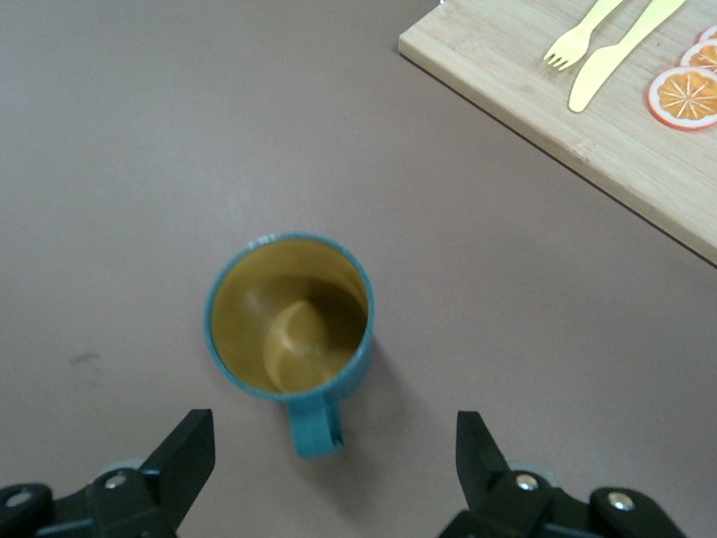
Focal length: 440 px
Along the optical axis, the point at [212, 145] is offset behind the point at [576, 337] by 76 mm.
A straight line from the point at [281, 433] to the point at [520, 467] would be 150 mm long.
The z-distance from the camera to the point at [281, 433] is 278 mm.
The estimated depth of the point at [520, 467] from the camera is 262 mm.
The depth of the point at [214, 364] is 297 mm.
